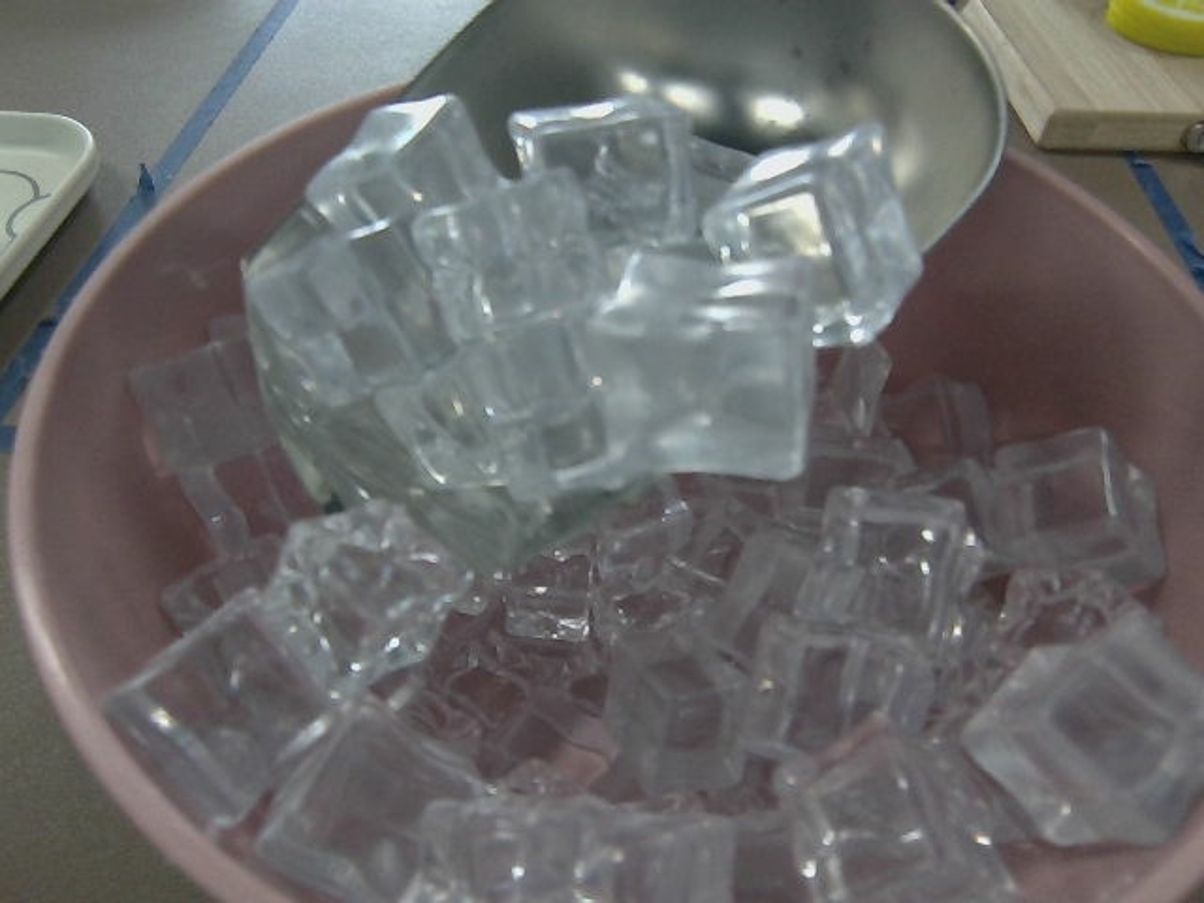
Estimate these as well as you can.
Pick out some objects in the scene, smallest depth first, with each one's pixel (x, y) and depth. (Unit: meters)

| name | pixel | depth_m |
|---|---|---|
| clear plastic ice cube | [695, 364] | 0.095 |
| clear plastic ice cube | [836, 204] | 0.114 |
| clear plastic ice cube | [458, 126] | 0.117 |
| pink bowl | [1045, 298] | 0.191 |
| white tray | [47, 160] | 0.337 |
| wooden cutting board | [1073, 81] | 0.379 |

